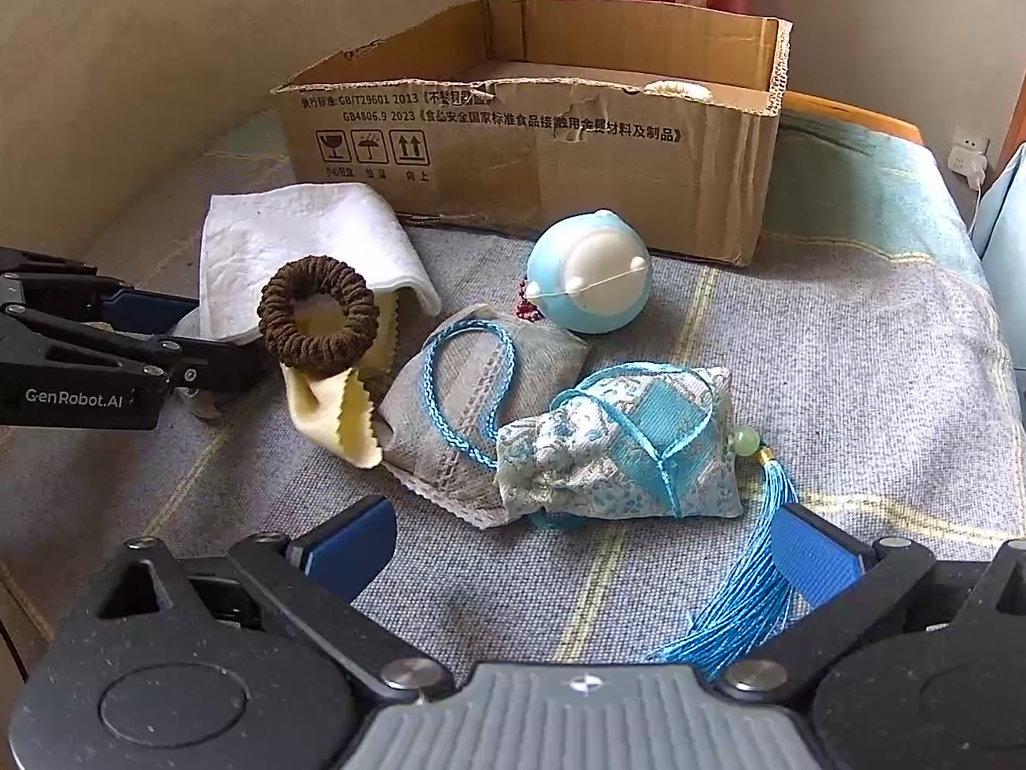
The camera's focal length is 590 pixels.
If the tassel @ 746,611 got shoved away from the brown scrunchie, would it move to the right from the camera's view?
[A] no
[B] yes
B
If the tassel is pushed straight away from the brown scrunchie, which way does the tassel slide in the image, left or right?
[A] left
[B] right
B
If only the right half of the picture were kept, would the part of the white cloth @ 253,235 be cropped out?
[A] yes
[B] no
A
With scissors working up from the picture's bottom, which of the tassel or the brown scrunchie do they reach first?
[A] the brown scrunchie
[B] the tassel
B
